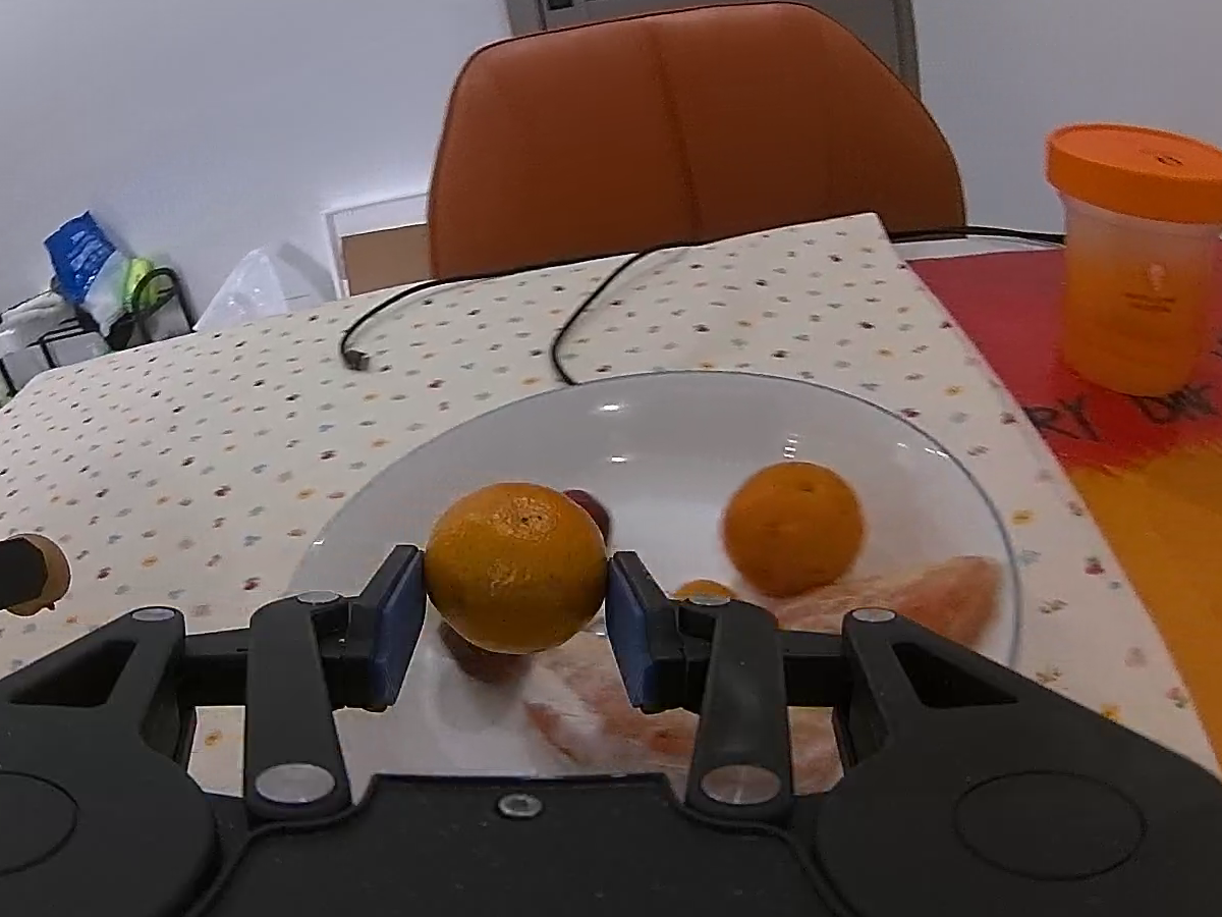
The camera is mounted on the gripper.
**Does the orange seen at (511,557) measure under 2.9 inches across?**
Yes

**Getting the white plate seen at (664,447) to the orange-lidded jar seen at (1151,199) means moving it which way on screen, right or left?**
Right

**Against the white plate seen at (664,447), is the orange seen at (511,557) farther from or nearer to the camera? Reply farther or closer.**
Closer

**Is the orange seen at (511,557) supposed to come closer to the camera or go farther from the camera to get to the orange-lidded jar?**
Farther

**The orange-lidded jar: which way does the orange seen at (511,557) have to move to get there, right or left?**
Right

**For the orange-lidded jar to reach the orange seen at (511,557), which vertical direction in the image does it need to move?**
Down

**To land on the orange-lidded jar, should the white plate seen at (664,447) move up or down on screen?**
Up

